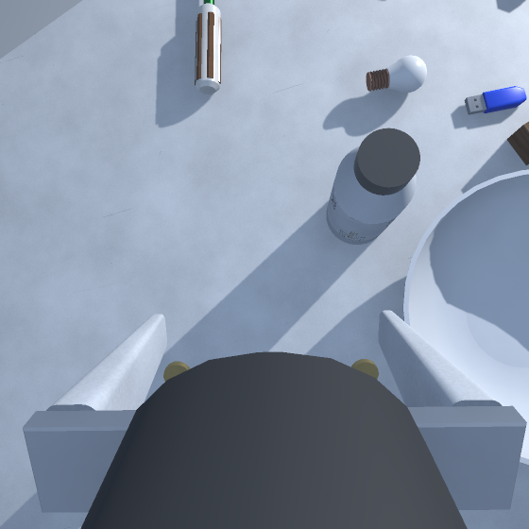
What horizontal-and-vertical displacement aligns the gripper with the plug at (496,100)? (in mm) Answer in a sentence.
Go 163 millimetres right and 81 millimetres up.
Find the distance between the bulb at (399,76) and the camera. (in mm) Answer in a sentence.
I'd say 312 millimetres.
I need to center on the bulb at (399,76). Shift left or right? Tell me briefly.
Right, no doubt.
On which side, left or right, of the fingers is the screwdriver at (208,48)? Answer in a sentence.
The answer is left.
